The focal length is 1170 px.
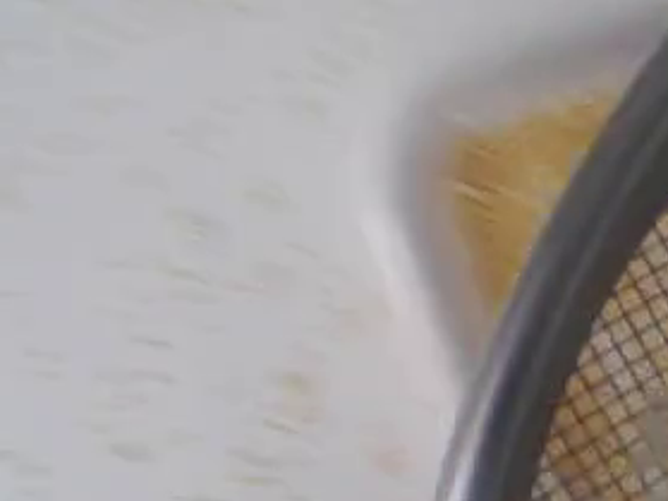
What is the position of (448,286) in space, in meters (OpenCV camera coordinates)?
(0.023, 0.007, 0.235)

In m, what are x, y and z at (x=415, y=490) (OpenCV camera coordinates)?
(0.016, 0.048, 0.235)

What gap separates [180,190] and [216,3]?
39 mm

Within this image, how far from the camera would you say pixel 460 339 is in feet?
0.763

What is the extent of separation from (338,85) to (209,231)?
4.0cm

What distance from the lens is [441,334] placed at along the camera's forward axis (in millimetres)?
231

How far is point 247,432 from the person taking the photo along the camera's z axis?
23.6 cm

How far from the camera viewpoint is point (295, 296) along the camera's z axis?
239 mm

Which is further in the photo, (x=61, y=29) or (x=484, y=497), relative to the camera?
(x=61, y=29)

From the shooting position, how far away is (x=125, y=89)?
0.243 m

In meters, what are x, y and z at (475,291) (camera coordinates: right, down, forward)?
(0.029, 0.008, 0.236)

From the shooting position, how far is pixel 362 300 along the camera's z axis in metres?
0.239

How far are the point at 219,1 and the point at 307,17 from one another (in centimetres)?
1.8

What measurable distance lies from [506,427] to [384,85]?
153 mm

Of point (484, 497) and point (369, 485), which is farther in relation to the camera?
point (369, 485)

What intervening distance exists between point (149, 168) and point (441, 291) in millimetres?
64

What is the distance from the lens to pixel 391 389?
237 mm

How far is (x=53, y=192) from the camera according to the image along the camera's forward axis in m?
0.240

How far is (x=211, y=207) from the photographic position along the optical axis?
0.791 feet

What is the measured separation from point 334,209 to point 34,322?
63 millimetres
